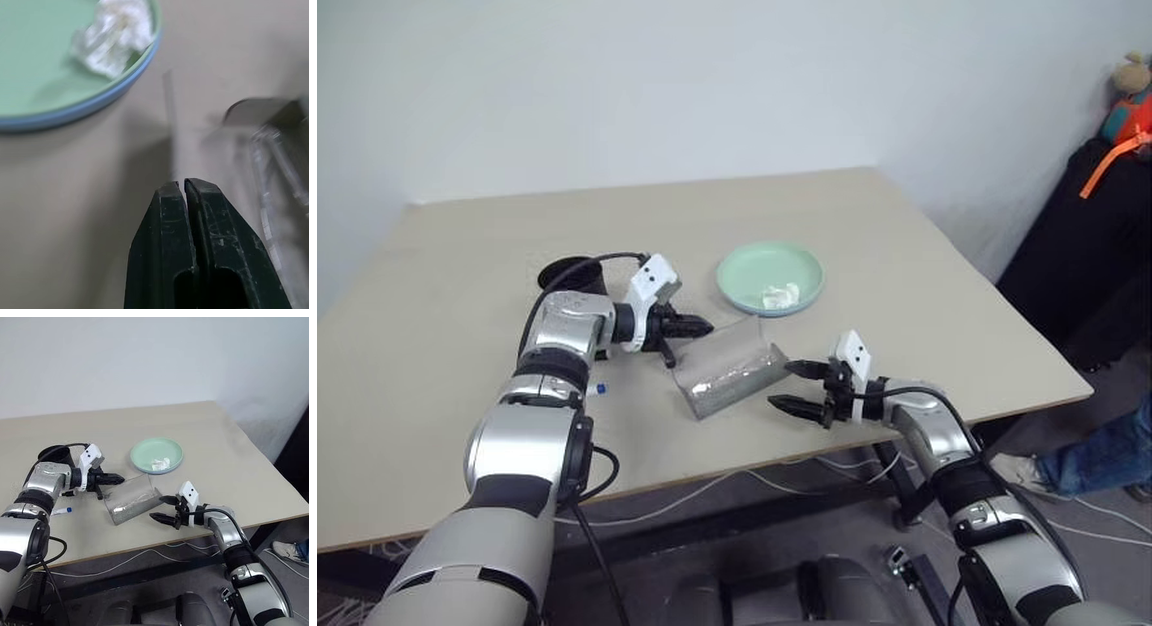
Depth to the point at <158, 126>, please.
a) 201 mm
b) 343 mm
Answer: a)
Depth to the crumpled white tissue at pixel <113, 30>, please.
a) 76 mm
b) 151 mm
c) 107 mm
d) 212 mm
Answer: d)
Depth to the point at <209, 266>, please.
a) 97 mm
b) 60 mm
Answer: b)
